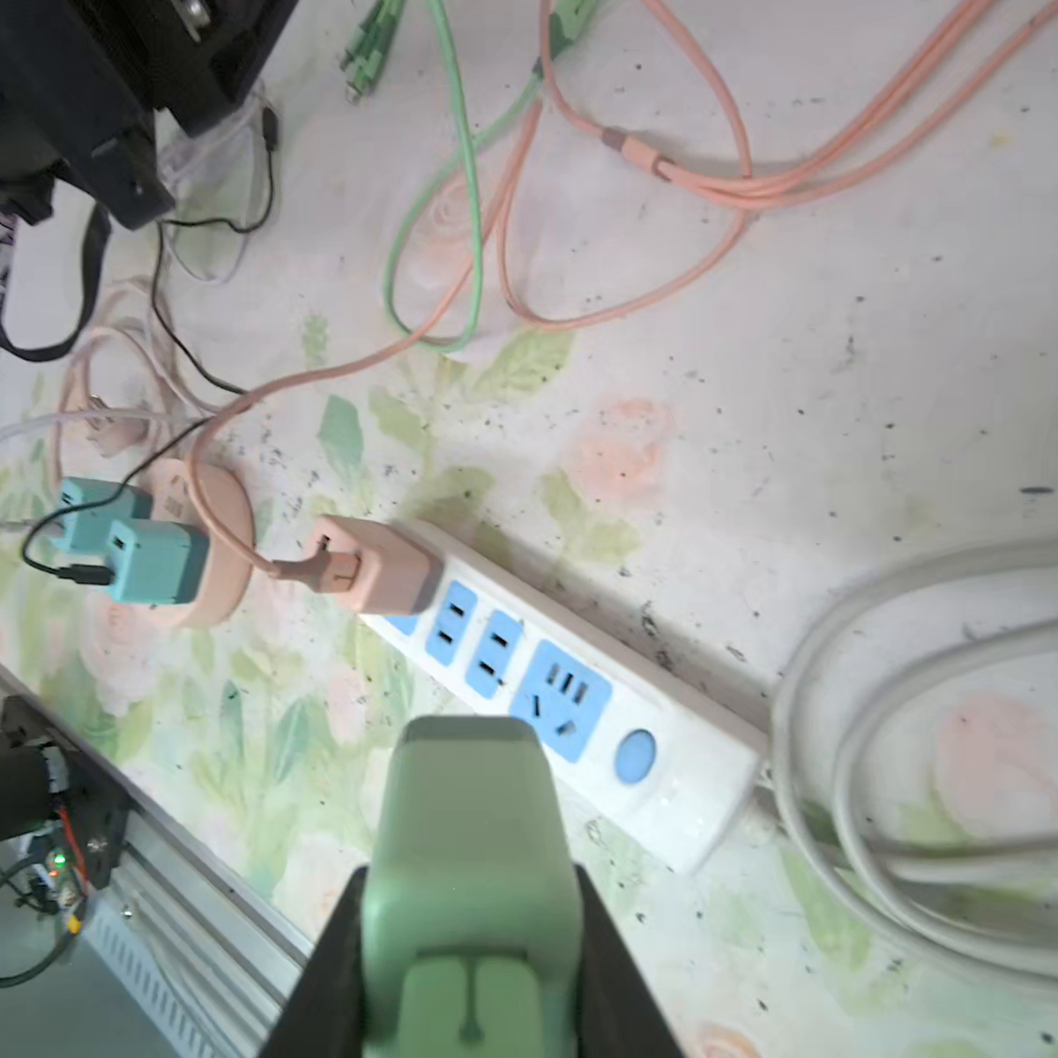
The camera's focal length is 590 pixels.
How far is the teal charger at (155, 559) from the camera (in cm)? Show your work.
Actual size ≈ 4.4 cm
Edge pixels: (154, 604), (157, 521)
Size in pixels = √((157 - 154)² + (604 - 521)²) = 83 px
Depth = focal length × actual size / size in pixels = 590 × 4.4 / 83 = 31.3 cm
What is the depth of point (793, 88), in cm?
22.3
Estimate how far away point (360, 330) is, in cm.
33.3
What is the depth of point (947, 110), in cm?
19.7
